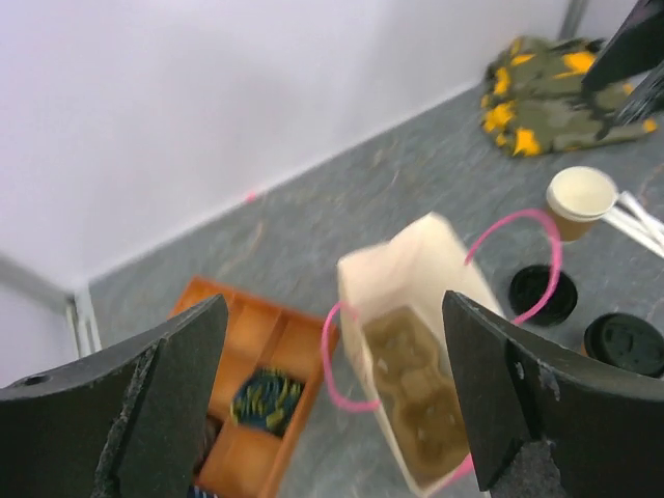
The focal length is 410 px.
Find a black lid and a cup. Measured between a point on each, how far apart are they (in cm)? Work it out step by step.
Black lid: at (529, 282), depth: about 61.3 cm
Cup: at (582, 192), depth: about 59.0 cm
Gap across the image: about 15.0 cm
Depth gap = 61.3 - 59.0 = 2.3 cm
Distance = sqrt(gap across the image^2 + depth gap^2) = sqrt(15.0^2 + 2.3^2) = 15.2 cm
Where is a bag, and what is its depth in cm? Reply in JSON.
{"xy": [395, 280], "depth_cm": 49.1}
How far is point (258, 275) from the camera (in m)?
0.716
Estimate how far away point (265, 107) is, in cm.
69.3
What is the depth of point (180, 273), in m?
0.743
